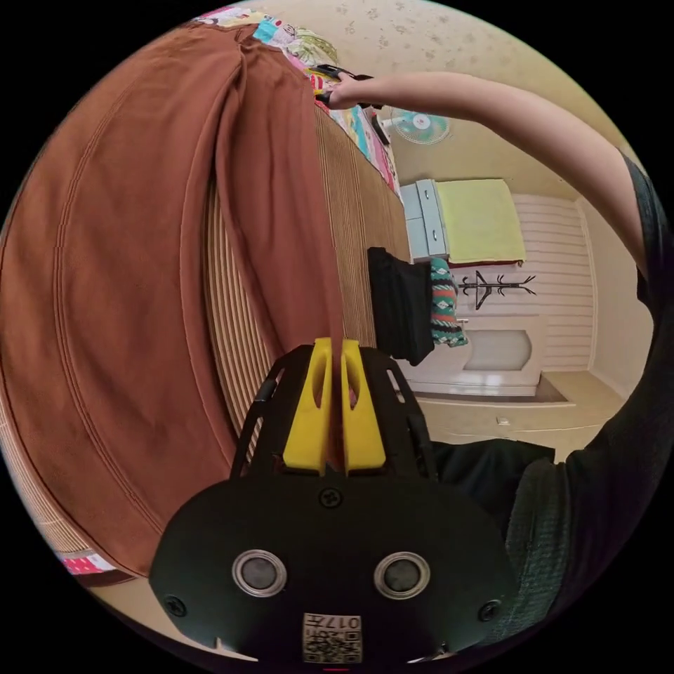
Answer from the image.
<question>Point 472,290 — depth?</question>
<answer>77.4 in</answer>
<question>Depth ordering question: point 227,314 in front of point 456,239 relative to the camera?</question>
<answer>Yes</answer>
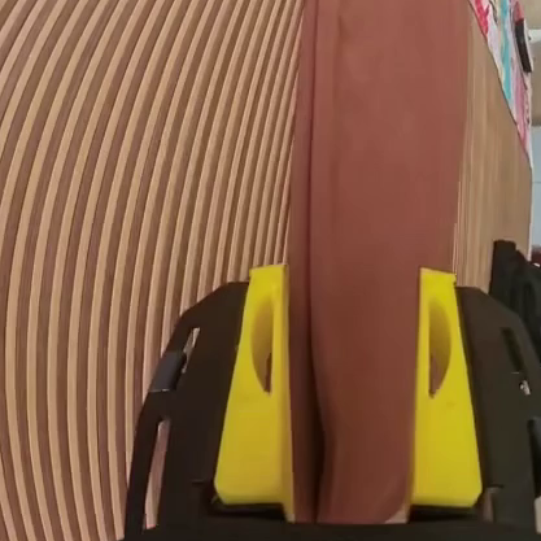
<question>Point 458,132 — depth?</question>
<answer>18.4 in</answer>
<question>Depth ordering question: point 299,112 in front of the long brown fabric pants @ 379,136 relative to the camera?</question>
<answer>Yes</answer>
